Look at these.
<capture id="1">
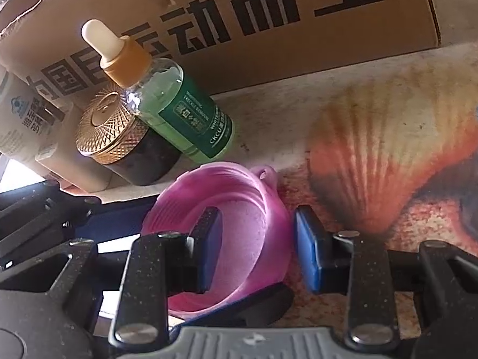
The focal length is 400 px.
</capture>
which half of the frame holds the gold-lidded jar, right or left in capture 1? left
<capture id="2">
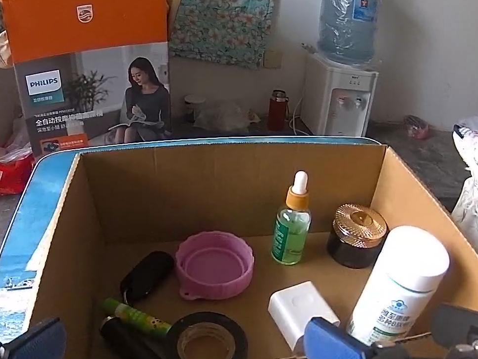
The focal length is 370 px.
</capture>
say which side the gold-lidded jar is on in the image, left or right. right
